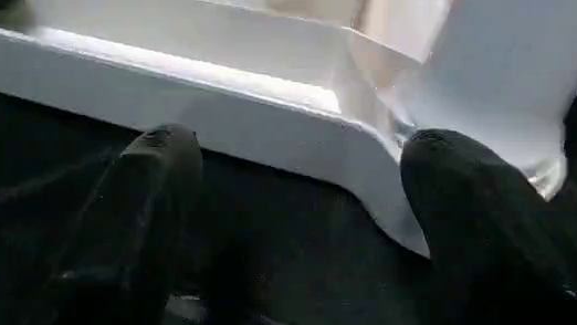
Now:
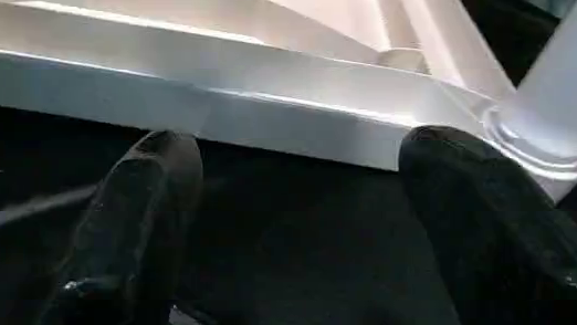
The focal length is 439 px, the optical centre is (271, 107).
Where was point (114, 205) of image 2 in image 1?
on the gripper
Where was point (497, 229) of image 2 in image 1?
on the gripper
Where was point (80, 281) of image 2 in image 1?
on the gripper
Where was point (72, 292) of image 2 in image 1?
on the gripper
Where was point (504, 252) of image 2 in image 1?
on the gripper
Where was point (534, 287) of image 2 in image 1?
on the gripper
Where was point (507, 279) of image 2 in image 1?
on the gripper
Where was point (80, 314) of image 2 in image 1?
on the gripper
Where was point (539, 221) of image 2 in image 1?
on the gripper
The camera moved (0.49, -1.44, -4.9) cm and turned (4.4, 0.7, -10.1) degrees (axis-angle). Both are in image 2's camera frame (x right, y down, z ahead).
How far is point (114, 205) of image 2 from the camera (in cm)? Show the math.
In image 1: it moves with the camera, so can't triangulate
Depth by eye ≈ 7.0 cm
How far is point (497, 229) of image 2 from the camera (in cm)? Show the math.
In image 1: it moves with the camera, so can't triangulate
Depth by eye ≈ 7.1 cm
